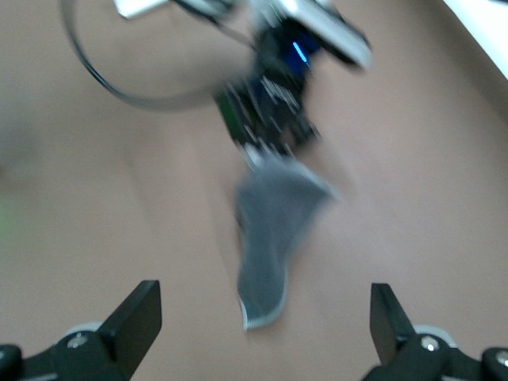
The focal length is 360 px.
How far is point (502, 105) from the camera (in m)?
0.624
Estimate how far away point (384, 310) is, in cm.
12.5
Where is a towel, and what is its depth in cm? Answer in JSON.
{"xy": [270, 235], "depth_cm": 51.9}
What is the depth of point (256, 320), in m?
0.520
